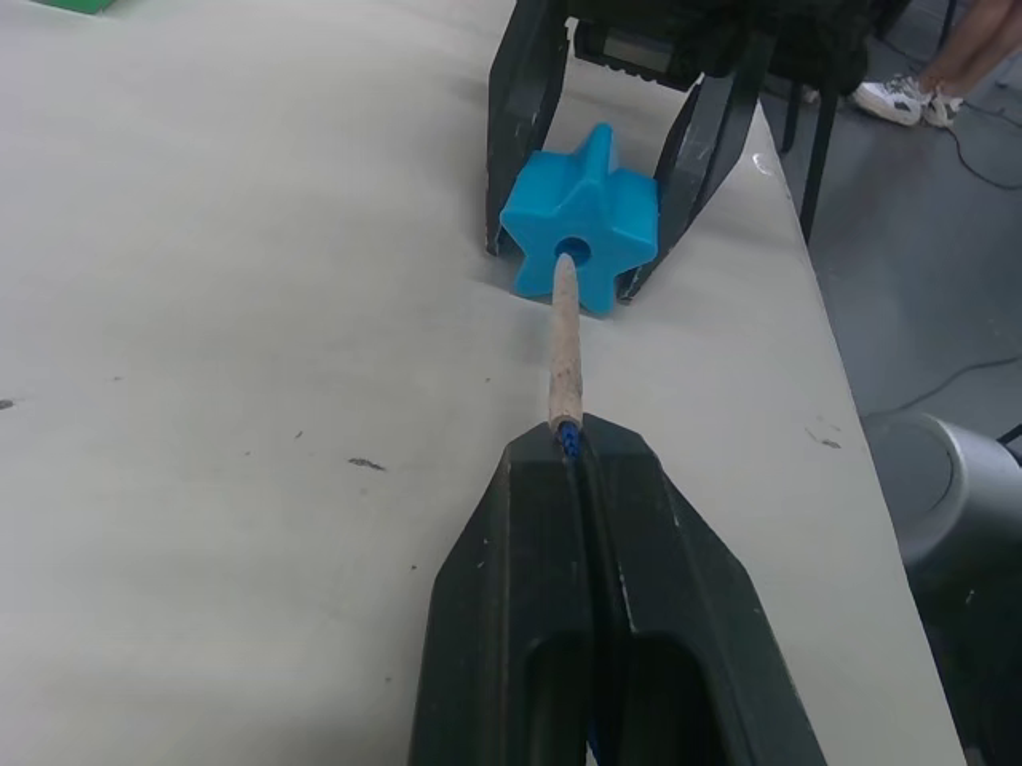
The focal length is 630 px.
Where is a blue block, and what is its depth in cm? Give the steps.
Pixel: (586, 208)
Endpoints: (502, 219), (657, 219)
Apparent size = 657 - 502 = 155 px
True size ≈ 3.3 cm
Depth = focal length * true size / apparent size = 630 * 3.3 / 155 = 13.4 cm
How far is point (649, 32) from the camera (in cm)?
16.0
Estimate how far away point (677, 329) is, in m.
0.151
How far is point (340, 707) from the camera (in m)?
0.086
